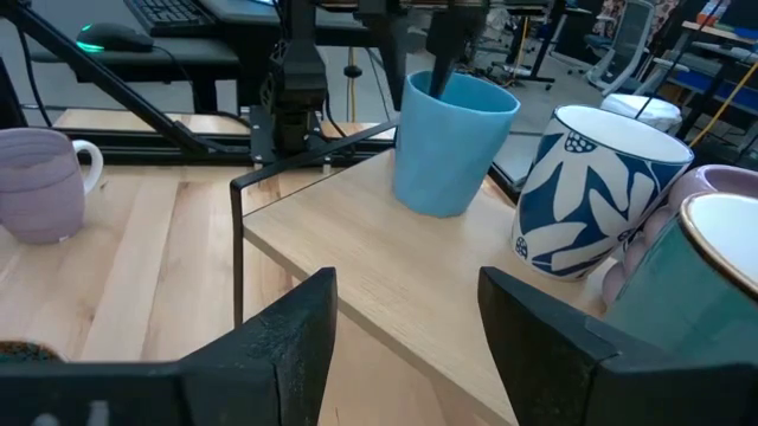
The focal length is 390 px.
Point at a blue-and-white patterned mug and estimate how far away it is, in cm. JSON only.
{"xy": [609, 165], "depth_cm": 22.4}
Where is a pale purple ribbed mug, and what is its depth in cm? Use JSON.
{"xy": [43, 187], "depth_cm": 36.9}
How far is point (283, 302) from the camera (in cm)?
8.2
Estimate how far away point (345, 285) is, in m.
0.244
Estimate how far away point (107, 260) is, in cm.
40.8
